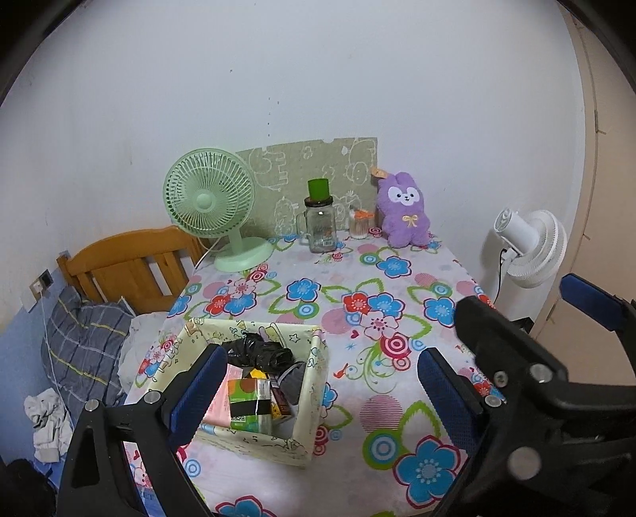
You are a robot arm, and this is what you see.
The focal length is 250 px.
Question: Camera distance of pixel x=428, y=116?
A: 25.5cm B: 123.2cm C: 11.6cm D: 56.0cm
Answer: D

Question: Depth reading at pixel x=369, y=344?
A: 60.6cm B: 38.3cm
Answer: B

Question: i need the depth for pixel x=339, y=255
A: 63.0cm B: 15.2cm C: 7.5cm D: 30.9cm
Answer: A

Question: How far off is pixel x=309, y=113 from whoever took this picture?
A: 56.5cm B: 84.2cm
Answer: A

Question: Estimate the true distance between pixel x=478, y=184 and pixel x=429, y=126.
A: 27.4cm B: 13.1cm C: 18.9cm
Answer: A

